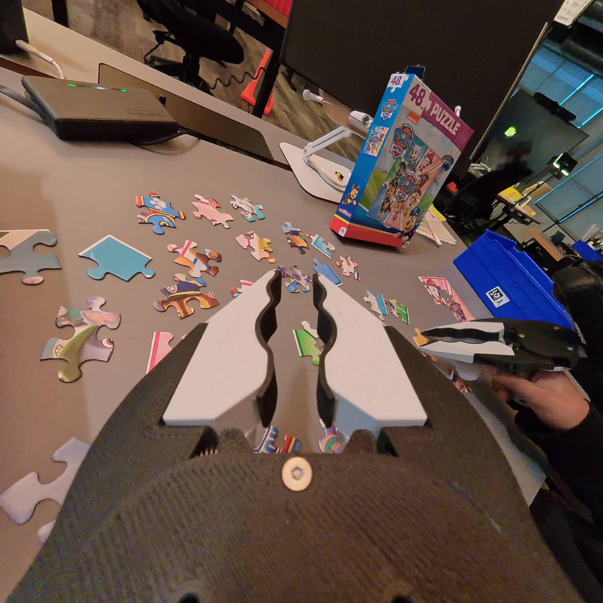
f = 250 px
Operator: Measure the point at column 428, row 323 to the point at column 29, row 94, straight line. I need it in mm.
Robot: About 564 mm
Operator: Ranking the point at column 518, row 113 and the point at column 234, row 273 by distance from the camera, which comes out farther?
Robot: The point at column 518, row 113
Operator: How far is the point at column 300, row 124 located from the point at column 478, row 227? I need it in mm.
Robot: About 3478 mm
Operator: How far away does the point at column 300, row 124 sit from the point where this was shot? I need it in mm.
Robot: About 2897 mm
